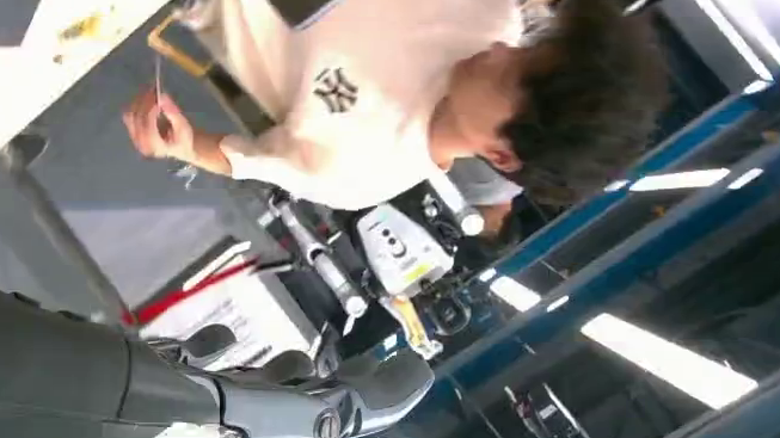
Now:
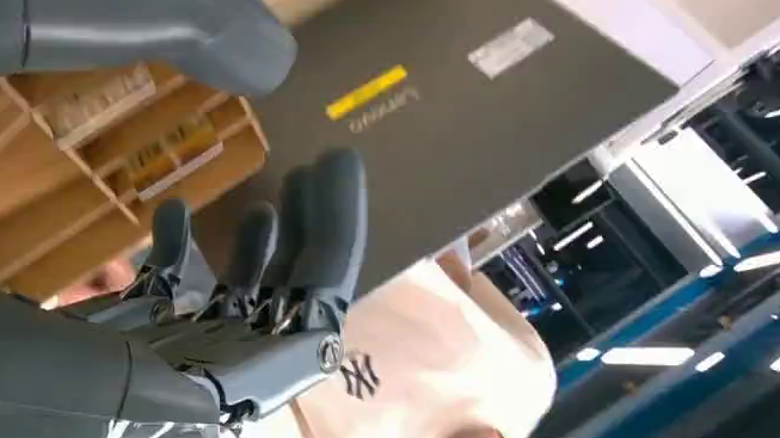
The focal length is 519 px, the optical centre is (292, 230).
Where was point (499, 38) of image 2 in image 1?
out of view
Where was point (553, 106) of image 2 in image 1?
out of view
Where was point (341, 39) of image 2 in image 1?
out of view
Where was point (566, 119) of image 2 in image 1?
out of view
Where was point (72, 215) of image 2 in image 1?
out of view
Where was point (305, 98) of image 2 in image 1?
out of view
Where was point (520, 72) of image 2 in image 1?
out of view
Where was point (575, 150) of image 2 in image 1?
out of view
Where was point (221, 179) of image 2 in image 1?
out of view
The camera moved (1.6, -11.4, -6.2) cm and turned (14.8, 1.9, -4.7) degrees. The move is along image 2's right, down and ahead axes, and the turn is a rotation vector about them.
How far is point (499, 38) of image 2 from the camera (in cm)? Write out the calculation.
Match in image 1: out of view, so can't triangulate
Depth ≈ 41.4 cm
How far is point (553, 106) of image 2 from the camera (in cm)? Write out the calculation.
Match in image 1: out of view, so can't triangulate
Depth ≈ 37.5 cm
